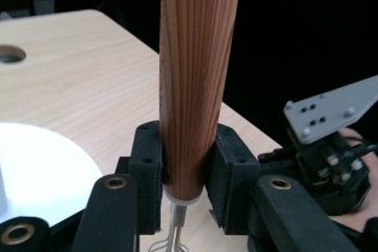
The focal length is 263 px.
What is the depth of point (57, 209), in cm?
25.5
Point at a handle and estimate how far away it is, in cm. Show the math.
Pixel: (194, 91)
Edge pixels: (159, 98), (221, 101)
Span in pixels = √((221 − 159)² + (101 − 98)²) = 62 px
Physical span ≈ 2.0 cm
Depth = focal length × physical span / span in pixels = 263 × 2.0 / 62 = 8.5 cm
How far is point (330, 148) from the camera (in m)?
0.21
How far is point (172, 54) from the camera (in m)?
0.08
